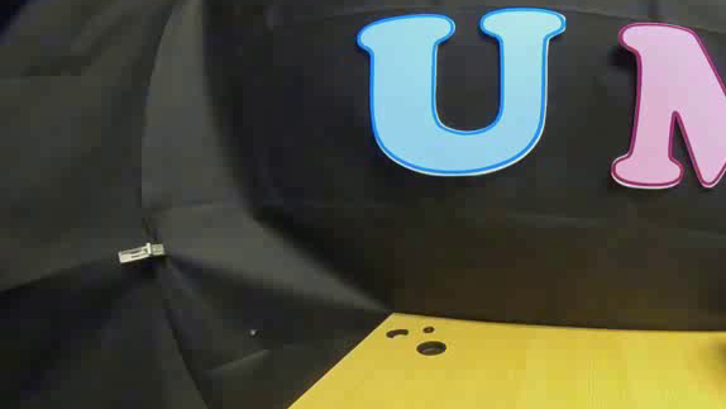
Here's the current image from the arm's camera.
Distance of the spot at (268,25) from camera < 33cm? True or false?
False
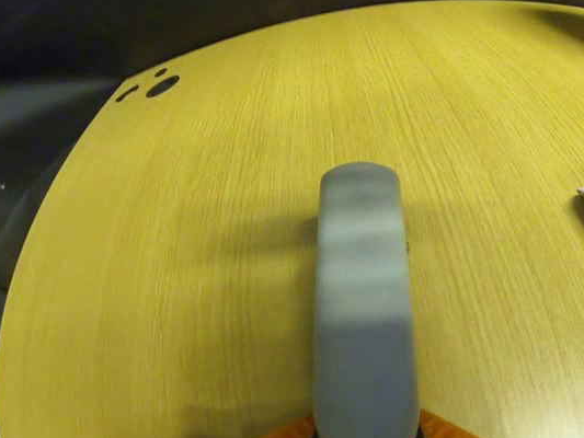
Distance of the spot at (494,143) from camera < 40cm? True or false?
True
